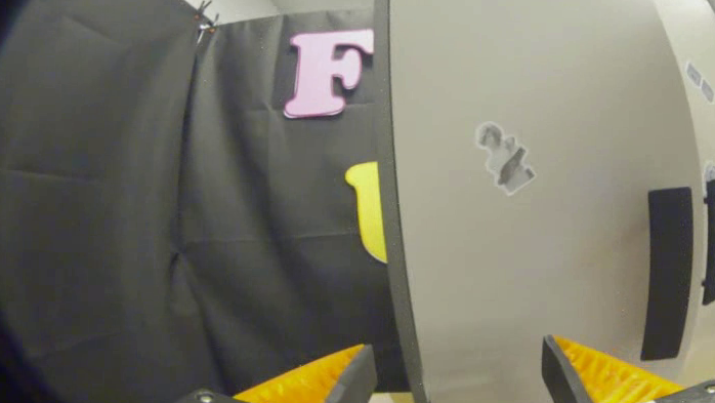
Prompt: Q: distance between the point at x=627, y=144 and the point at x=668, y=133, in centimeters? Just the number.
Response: 4.0

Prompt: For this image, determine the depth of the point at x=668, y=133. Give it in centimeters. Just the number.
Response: 16.7

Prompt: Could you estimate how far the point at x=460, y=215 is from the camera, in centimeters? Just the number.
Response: 28.7

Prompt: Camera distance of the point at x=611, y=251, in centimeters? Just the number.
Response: 20.6

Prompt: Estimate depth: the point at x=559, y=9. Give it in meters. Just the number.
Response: 0.211

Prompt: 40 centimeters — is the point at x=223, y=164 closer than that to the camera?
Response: no

